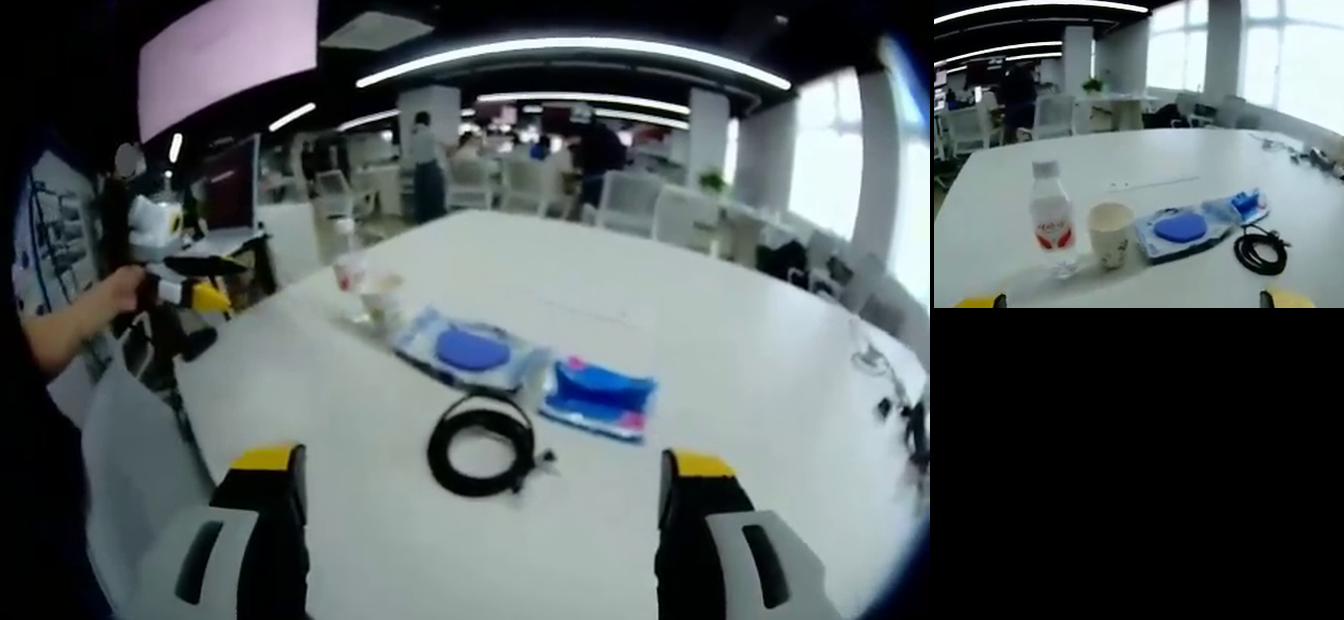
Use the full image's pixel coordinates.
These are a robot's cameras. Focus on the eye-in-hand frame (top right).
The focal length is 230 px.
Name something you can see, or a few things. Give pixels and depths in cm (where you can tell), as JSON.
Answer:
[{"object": "paper cup", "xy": [1109, 234], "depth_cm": 28.1}, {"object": "coiled black cable", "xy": [1260, 251]}, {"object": "red label", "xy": [1049, 224], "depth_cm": 24.4}]

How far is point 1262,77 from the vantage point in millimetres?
2499

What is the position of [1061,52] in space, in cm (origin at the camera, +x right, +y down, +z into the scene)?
(-202.8, -284.7, 560.7)

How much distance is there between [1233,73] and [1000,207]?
3115 mm

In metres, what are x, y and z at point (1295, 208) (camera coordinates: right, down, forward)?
(0.441, 0.127, 0.521)

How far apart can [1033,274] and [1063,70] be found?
5924 millimetres

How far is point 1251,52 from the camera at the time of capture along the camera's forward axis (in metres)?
2.579

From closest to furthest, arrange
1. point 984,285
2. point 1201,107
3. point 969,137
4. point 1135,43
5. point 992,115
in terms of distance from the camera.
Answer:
point 984,285 → point 969,137 → point 992,115 → point 1201,107 → point 1135,43

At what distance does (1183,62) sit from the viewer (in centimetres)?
372.8

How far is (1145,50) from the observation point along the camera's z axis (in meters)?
4.636

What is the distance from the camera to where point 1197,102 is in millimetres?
3035

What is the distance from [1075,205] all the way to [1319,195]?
0.800 metres

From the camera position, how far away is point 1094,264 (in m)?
0.316

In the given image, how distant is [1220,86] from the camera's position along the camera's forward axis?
3.059 meters

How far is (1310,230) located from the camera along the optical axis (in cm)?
42.3

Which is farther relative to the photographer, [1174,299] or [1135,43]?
[1135,43]

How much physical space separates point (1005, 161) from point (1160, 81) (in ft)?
13.032

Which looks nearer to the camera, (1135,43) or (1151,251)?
(1151,251)
